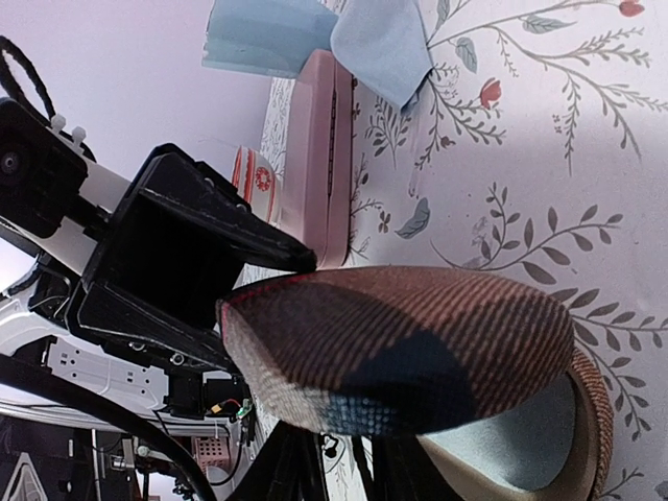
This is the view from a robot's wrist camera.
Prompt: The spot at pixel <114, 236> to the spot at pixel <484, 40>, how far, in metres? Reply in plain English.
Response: Measured point to point, the spot at pixel <114, 236> and the spot at pixel <484, 40> are 0.169 metres apart.

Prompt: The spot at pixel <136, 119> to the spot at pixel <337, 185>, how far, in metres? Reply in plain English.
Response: Measured point to point, the spot at pixel <136, 119> and the spot at pixel <337, 185> are 0.586 metres apart.

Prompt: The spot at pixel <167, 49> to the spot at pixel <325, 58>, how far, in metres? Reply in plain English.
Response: Measured point to point, the spot at pixel <167, 49> and the spot at pixel <325, 58> are 0.553 metres apart.

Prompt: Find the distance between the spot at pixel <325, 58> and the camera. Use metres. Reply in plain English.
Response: Relative to the camera, the spot at pixel <325, 58> sits at a depth of 0.232 metres.

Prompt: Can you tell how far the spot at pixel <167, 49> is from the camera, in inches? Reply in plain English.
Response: The spot at pixel <167, 49> is at a depth of 23.1 inches.

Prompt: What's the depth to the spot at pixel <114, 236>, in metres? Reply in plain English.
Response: The estimated depth of the spot at pixel <114, 236> from the camera is 0.127 metres.

